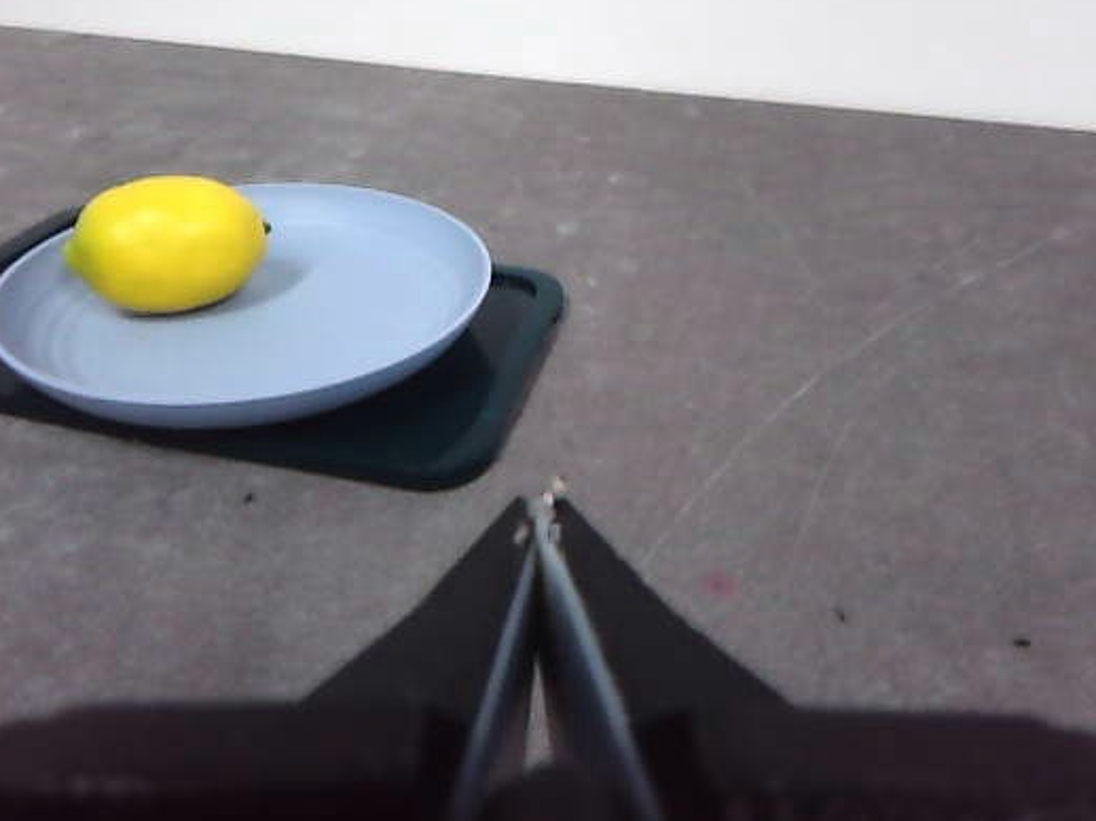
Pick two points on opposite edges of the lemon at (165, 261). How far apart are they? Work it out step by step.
Real span ≈ 5.7 cm
Opposite edges: (165, 176), (165, 312)
Apparent span = 312 - 176 = 136 px
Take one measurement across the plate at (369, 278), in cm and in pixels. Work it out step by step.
Real span ≈ 18.8 cm
Opposite edges: (10, 368), (484, 247)
Apparent span = √((484 - 10)² + (368 - 247)²) = 489 px
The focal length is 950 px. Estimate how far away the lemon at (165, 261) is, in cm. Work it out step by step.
Distance from the camera = focal length × real span / apparent span = 950 × 5.7 / 136 = 39.8 cm
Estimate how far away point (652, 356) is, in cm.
41.8
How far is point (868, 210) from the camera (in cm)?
56.4
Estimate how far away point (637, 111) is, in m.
0.707
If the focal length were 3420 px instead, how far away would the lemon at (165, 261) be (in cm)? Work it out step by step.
Distance from the camera = focal length × real span / apparent span = 3420 × 5.7 / 136 = 143.3 cm
